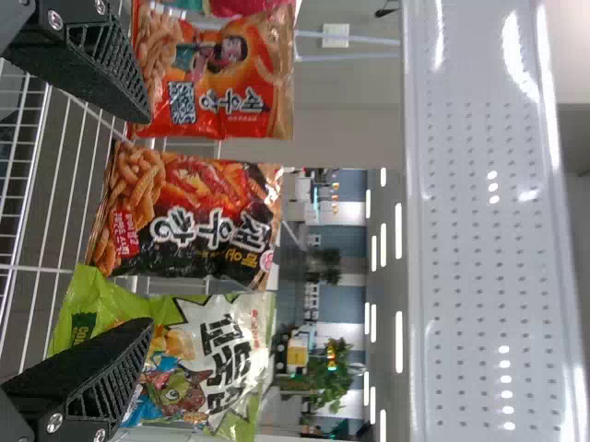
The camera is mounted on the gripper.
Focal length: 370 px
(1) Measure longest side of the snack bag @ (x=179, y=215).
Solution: 7.6 inches or so.
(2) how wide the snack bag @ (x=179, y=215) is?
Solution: Just about 5.4 inches.
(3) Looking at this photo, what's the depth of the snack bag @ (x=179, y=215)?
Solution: Around 15.4 inches.
